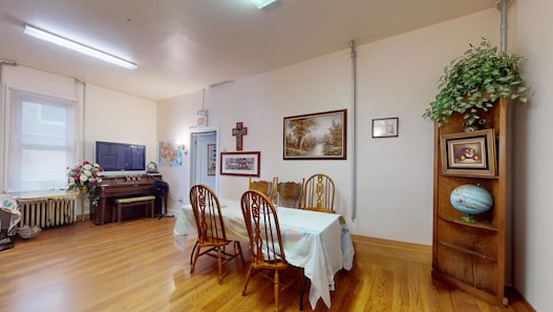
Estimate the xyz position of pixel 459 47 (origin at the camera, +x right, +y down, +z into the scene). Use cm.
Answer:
(198, -118, 263)

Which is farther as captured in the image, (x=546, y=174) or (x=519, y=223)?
(x=519, y=223)

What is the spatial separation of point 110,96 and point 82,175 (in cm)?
189

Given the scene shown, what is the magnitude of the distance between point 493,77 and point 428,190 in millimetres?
1267

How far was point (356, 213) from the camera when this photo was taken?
3.08 meters

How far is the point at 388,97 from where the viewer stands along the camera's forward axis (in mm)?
2964

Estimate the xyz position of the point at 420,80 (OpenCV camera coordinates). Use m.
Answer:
(1.69, -0.89, 2.80)

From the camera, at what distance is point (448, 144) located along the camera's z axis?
225 centimetres

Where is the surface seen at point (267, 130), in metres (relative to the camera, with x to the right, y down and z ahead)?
(-0.19, -0.43, 3.91)

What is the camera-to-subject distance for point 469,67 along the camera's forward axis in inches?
81.1

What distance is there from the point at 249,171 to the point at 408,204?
2.47 meters

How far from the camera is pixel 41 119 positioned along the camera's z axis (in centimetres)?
380

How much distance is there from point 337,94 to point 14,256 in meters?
4.70

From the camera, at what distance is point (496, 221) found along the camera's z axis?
2026 mm

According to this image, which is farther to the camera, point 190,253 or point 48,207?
point 48,207

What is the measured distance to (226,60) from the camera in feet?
11.4

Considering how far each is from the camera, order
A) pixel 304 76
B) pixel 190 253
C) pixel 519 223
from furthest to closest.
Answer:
pixel 304 76
pixel 190 253
pixel 519 223

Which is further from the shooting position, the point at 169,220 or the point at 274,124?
the point at 169,220

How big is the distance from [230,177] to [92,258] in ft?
7.75

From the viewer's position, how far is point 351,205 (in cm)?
311

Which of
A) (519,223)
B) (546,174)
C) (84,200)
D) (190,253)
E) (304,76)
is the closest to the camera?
(546,174)

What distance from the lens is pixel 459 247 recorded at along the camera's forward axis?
2192mm

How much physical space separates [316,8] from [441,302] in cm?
297
